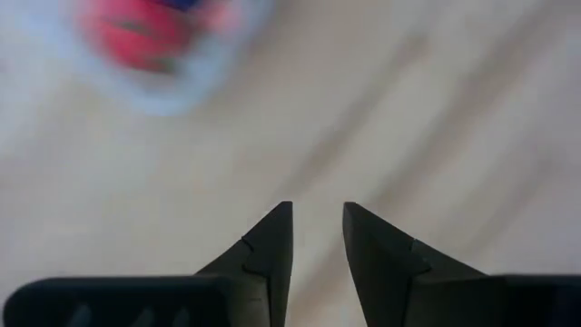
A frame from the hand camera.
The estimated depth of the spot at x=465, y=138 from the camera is 19.1 centimeters.
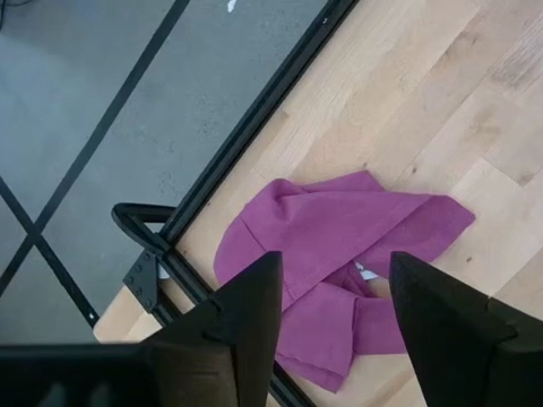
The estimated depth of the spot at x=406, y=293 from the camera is 8.9 centimeters.
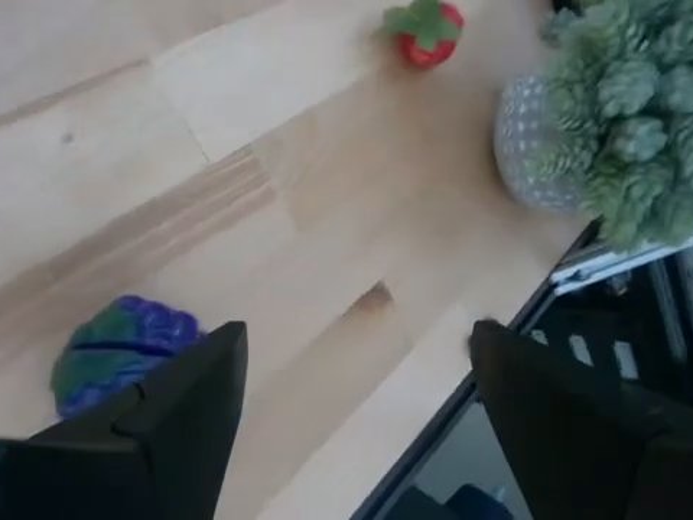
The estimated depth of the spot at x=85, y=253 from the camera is 16.4 centimeters.
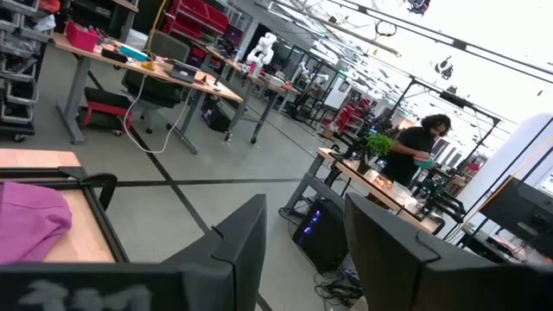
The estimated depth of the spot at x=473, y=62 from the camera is 411.5 centimeters.
